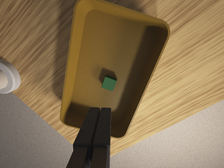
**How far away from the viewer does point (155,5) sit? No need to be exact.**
Estimated at 21 cm.

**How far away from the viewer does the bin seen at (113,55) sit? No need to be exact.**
Estimated at 25 cm.

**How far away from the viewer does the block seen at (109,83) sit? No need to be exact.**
Estimated at 25 cm.

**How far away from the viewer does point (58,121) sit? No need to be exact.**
Estimated at 33 cm.

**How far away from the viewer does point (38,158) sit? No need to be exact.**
Estimated at 155 cm.

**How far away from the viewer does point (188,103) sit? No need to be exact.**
Estimated at 28 cm.

